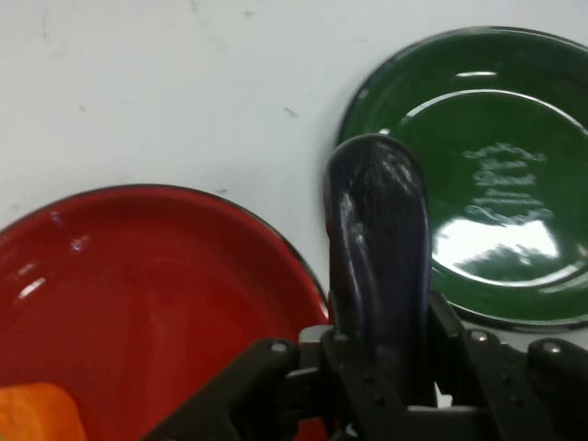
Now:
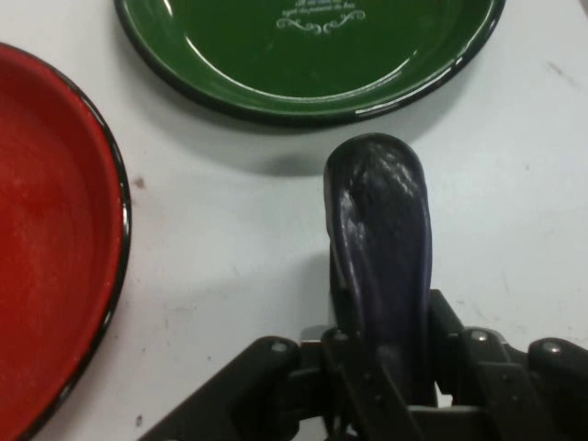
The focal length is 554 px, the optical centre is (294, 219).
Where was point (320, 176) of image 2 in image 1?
hidden
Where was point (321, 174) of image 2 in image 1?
hidden
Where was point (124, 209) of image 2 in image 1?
hidden
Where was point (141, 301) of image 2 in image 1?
out of view
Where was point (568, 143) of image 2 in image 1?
out of view
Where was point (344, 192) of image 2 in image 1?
moved
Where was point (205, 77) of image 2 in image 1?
hidden
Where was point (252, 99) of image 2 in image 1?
[446, 283]
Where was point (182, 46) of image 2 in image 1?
hidden
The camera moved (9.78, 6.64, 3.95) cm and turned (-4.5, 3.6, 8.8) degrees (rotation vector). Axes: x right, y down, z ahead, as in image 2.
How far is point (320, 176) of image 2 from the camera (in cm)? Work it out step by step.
Match in image 1: hidden, so can't triangulate
Depth by eye ≈ 30.4 cm
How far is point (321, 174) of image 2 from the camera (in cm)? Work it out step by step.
Match in image 1: hidden, so can't triangulate
Depth by eye ≈ 30.4 cm
